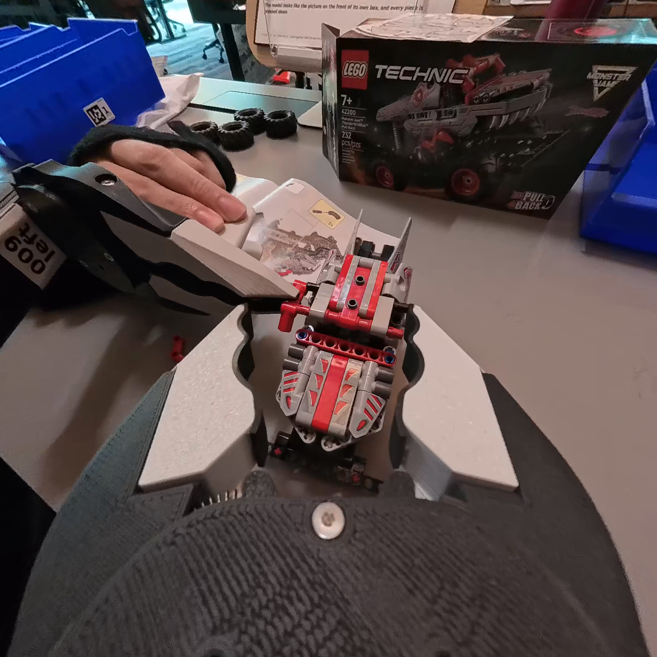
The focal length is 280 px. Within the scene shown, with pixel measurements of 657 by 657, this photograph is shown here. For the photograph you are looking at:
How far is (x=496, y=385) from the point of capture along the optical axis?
8.3 centimetres

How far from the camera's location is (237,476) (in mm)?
70

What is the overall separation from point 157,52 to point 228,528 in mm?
5856

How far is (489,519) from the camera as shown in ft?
0.176

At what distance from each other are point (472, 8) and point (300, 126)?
11.42 inches

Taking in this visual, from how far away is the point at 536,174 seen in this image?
0.285 metres

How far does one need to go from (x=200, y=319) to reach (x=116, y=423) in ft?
0.333

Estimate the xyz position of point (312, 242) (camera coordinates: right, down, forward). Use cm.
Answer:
(-1.8, -9.6, 30.7)

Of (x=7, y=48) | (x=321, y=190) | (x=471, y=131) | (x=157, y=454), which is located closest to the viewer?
(x=157, y=454)

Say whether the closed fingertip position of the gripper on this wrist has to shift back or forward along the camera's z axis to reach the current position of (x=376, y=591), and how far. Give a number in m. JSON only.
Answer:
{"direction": "back", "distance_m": 0.111}

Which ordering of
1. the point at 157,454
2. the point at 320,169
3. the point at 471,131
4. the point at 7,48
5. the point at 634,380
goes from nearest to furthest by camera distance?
the point at 157,454 → the point at 634,380 → the point at 471,131 → the point at 320,169 → the point at 7,48

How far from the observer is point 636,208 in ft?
0.793

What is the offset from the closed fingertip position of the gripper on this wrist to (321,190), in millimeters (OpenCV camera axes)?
(-10, -173, 222)

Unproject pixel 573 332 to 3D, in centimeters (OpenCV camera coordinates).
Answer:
(20.3, 0.3, 22.8)

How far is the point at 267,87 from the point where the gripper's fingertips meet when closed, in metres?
0.751

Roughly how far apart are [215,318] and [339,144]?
27.0 cm

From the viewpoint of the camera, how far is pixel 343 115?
32.3 cm

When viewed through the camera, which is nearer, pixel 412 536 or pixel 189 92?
pixel 412 536

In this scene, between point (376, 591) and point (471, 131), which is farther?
point (471, 131)

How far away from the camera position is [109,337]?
0.251 meters

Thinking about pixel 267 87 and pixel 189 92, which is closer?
pixel 189 92

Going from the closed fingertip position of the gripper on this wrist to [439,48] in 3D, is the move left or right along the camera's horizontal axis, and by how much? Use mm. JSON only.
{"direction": "right", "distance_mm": 100}

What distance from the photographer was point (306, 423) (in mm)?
128

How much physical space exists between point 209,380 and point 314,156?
1.480ft

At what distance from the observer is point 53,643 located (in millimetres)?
40

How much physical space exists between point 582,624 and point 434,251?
0.292 meters

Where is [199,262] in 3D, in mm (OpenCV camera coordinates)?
(-64, -32, 136)
